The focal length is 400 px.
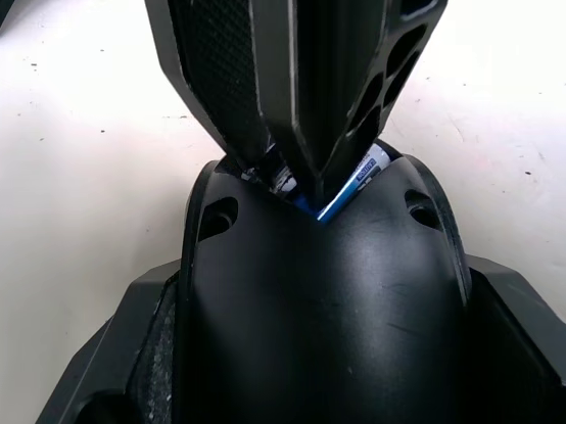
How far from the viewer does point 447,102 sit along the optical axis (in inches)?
5.44

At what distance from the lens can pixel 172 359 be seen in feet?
0.229

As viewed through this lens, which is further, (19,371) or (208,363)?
(19,371)

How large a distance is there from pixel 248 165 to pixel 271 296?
0.032 meters

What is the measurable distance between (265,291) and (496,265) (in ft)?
0.162

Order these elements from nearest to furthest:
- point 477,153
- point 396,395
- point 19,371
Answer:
point 396,395 < point 19,371 < point 477,153

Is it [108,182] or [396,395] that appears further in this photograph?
[108,182]

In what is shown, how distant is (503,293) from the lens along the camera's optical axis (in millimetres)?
71

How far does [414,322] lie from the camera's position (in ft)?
0.237

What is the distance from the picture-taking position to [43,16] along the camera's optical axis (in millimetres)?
182

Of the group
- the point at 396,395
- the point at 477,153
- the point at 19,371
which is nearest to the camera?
the point at 396,395

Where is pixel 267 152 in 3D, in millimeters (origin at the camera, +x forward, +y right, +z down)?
(91, -4, -13)

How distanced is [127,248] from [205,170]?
0.039 metres

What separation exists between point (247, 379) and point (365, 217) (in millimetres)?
38

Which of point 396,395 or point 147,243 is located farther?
point 147,243

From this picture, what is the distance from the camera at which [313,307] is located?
7.3 cm

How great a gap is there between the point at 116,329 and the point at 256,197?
0.038 meters

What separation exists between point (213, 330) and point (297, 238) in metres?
0.023

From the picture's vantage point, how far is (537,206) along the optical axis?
0.115 metres

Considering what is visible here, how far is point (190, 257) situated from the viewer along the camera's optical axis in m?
0.080

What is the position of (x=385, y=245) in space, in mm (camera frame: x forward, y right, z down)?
(78, 20, 7)

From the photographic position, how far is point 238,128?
0.273ft

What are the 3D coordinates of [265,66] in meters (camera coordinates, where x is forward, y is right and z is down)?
(0.057, -0.003, -0.020)
